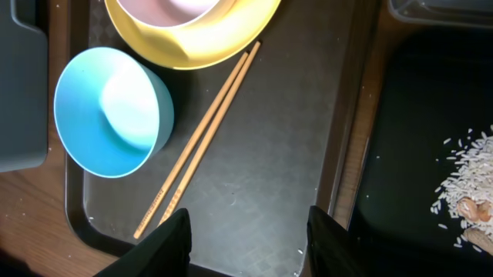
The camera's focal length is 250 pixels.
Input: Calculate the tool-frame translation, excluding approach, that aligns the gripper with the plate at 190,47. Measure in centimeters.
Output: Shift 5.4 centimeters left and 5.0 centimeters up.
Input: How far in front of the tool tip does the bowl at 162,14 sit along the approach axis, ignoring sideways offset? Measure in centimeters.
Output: Looks like 19.2 centimeters.
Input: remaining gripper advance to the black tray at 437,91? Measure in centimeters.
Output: The black tray at 437,91 is 12.5 centimeters ahead.
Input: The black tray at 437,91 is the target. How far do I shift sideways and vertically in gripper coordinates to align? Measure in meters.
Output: Move 0.154 meters right and 0.022 meters up.
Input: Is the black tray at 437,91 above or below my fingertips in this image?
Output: In the image, the black tray at 437,91 is above the fingertips.
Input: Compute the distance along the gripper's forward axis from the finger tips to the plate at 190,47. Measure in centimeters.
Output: It's 19.0 centimeters.
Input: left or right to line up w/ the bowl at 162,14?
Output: Going by the photo, left.
